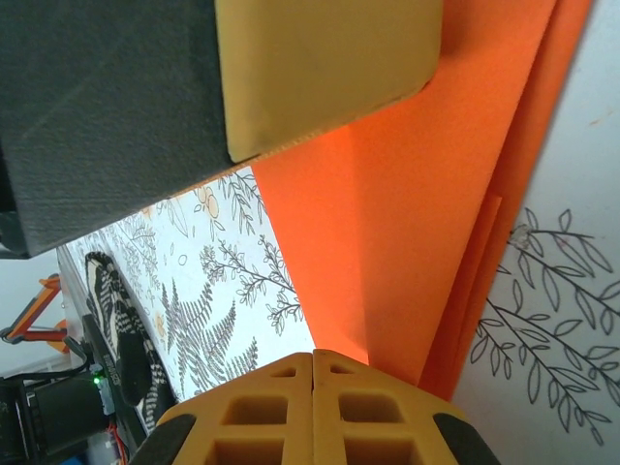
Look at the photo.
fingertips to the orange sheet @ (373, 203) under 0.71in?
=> no
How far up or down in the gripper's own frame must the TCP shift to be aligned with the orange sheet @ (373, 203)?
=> 1.5in up
